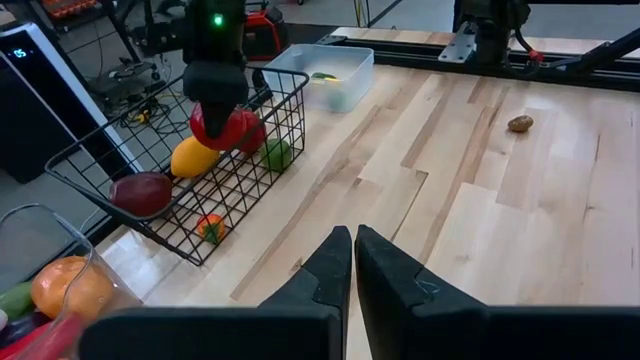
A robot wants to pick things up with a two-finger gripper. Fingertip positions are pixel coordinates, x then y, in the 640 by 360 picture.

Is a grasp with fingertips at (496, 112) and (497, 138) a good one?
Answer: No

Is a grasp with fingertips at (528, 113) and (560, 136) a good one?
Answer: No

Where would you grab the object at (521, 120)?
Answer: [[507, 115], [535, 138]]

